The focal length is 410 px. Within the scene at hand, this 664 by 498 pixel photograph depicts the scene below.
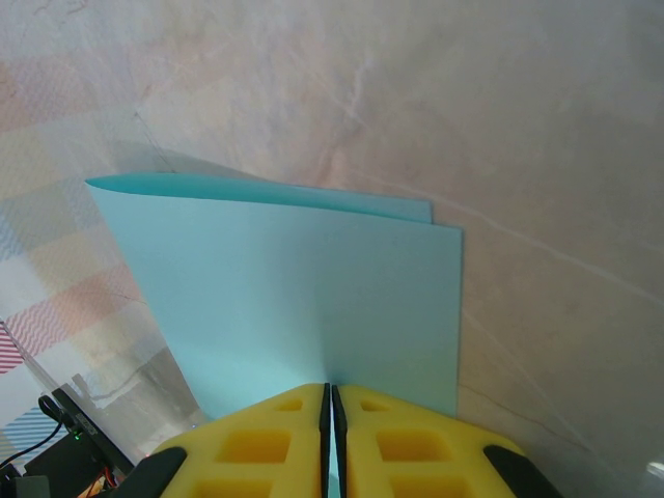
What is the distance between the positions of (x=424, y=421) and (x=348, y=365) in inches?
0.79

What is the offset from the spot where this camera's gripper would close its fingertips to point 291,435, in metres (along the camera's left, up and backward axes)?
(0.007, 0.004, 0.025)

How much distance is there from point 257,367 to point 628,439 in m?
0.083

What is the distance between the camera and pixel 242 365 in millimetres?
117

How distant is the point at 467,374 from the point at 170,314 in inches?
3.68

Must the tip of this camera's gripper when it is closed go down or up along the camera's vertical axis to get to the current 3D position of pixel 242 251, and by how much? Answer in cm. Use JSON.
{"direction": "up", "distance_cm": 3.5}

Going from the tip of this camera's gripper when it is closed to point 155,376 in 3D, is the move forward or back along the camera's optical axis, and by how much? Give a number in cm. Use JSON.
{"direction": "forward", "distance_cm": 9.7}

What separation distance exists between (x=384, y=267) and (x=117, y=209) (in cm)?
7.5

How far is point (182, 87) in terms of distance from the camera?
0.078 metres

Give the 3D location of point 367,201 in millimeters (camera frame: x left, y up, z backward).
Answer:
(-6, 7, -62)

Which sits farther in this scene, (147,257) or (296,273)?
(147,257)

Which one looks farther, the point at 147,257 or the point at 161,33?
the point at 147,257

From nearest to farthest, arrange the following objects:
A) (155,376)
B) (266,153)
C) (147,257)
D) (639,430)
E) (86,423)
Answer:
(639,430), (266,153), (147,257), (155,376), (86,423)

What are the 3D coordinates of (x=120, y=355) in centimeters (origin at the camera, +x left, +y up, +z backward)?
(10.9, -5.6, -21.4)

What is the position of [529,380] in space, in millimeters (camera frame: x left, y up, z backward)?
(-29, -19, -59)

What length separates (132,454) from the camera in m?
0.383

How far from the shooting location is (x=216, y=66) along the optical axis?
0.228 feet

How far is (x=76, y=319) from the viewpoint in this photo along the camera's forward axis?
0.245 metres

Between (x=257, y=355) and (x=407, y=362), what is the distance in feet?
0.157

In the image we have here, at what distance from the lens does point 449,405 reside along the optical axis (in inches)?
2.82

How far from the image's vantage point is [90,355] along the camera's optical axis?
27.2 centimetres

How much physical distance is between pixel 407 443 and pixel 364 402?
0.012m

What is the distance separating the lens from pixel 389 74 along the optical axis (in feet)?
0.167

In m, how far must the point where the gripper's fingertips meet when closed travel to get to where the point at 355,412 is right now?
0.020

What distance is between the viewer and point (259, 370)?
112 mm

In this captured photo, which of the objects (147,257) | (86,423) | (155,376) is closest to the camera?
(147,257)

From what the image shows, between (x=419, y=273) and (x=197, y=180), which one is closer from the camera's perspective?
(x=419, y=273)
